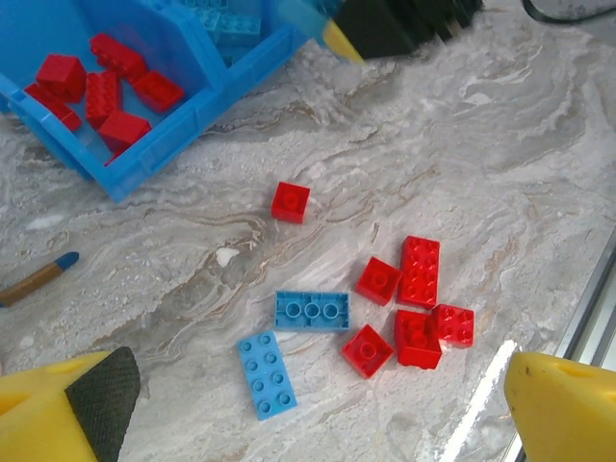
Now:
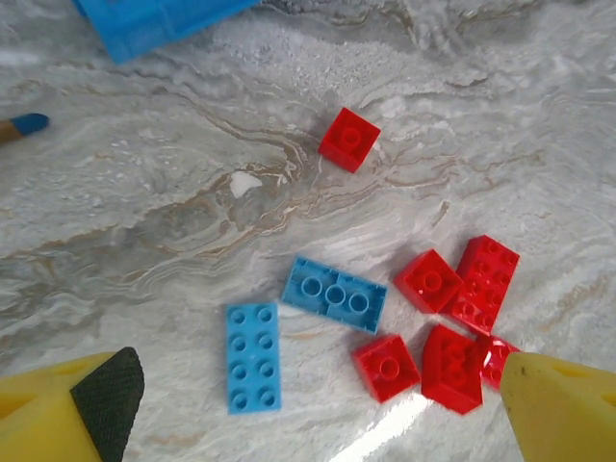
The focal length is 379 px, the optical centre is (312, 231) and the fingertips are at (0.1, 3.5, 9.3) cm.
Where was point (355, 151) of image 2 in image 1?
[297, 208]
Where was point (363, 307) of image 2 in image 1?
[335, 313]
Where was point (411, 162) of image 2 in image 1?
[342, 203]
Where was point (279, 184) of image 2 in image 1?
[251, 248]
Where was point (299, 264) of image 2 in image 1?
[280, 297]
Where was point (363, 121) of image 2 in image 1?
[296, 186]
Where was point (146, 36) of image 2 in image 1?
[133, 178]
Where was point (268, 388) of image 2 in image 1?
[283, 392]
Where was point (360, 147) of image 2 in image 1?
[299, 204]
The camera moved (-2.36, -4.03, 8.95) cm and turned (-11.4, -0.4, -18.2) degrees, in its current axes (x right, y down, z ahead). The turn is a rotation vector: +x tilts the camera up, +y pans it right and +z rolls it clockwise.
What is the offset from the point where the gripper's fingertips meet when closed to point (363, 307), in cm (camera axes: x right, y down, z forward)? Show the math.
In image 1: (335, 313)
Lens distortion: small
Corrected for the turn = (335, 313) rotated by (11.4, 0.4, 18.2) degrees = (323, 241)
Disparity in y = 241 - 307 = -66 px
Pixels from centre = 241 - 231 = 10 px
Depth = (focal length * move down - pixels from centre * move ahead) / disparity = (379 * (-4.03) - 10 * 8.95) / (-66) = (-1527.37 - 89.5) / (-66) = -1616.87 / (-66) = 24.5 cm
Right of the camera = (x - centre x) * depth / focal length = (363 - 312) * 24.5 / 379 = 3.3 cm
Down from the camera = (y - centre y) * depth / focal length = (307 - 231) * 24.5 / 379 = 4.9 cm
Offset = (right, down, depth) - fingertips = (3.3, 4.9, 24.5) - (0.1, 3.5, 9.3) = (3.2, 1.4, 15.2) cm
Would the fingertips close on that exact spot? no
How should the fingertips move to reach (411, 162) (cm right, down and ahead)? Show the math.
In image 1: (342, 203)
Lens distortion: small
Corrected for the turn = (342, 203) rotated by (11.4, 0.4, 18.2) degrees = (365, 138)
Disparity in x = 365 - 411 = -46 px
Pixels from centre = 365 - 312 = 53 px
Depth = (focal length * move right - pixels from centre * move ahead) / disparity = (379 * (-2.36) - 53 * 8.95) / (-46) = (-894.44 - 474.35) / (-46) = -1368.79 / (-46) = 29.8 cm
Right of the camera = (x - centre x) * depth / focal length = (411 - 312) * 29.8 / 379 = 7.8 cm
Down from the camera = (y - centre y) * depth / focal length = (162 - 231) * 29.8 / 379 = -5.4 cm
Offset = (right, down, depth) - fingertips = (7.8, -5.4, 29.8) - (0.1, 3.5, 9.3) = (7.7, -8.9, 20.5) cm
Would the fingertips close on that exact spot? no
